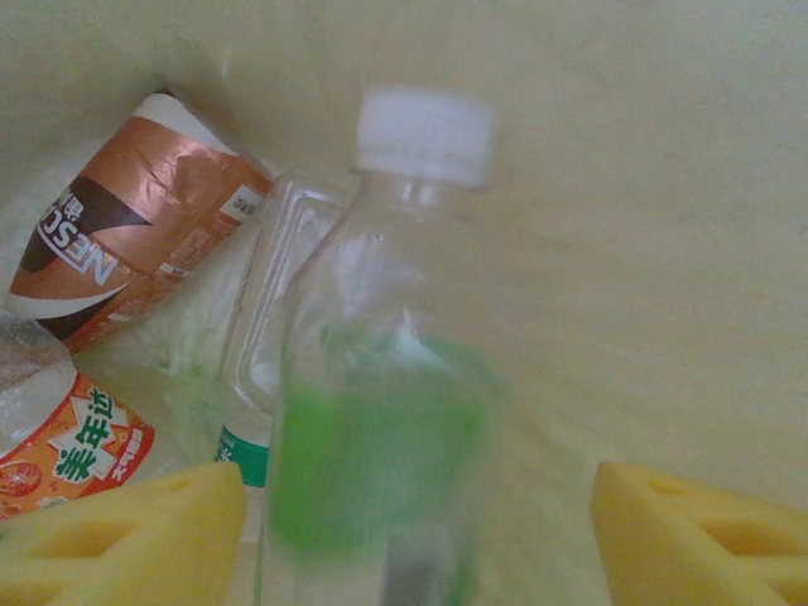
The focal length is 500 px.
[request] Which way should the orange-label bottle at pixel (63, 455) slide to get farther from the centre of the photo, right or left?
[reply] Left
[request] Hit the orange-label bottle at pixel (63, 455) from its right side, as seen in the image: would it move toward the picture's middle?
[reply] No
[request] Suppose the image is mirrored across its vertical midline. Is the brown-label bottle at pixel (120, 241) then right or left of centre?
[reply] Right
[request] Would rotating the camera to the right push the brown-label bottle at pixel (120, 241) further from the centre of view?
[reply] Yes
